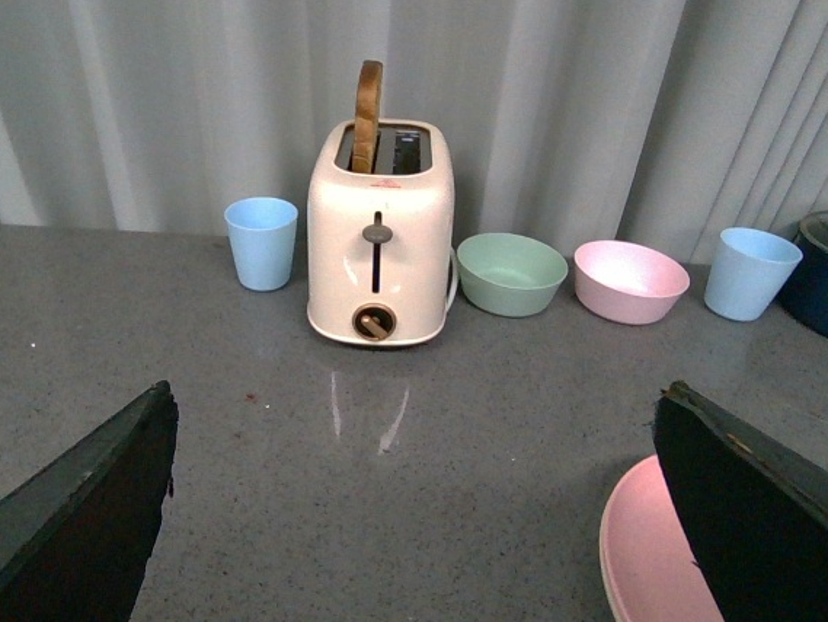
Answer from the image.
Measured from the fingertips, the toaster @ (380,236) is 35.7 cm away.
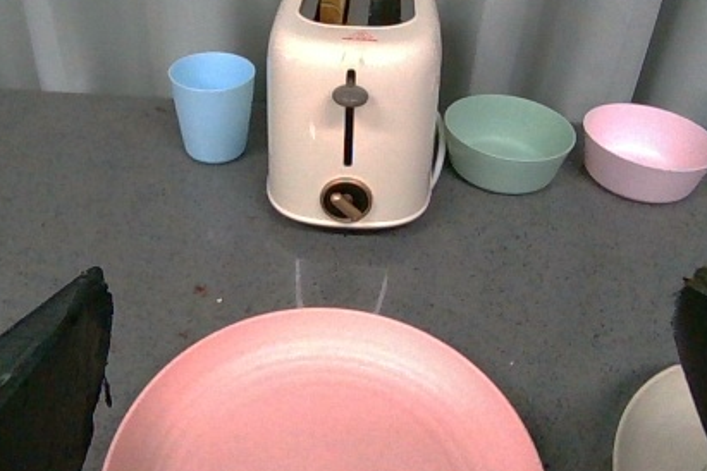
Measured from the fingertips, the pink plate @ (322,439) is 33.4 cm away.
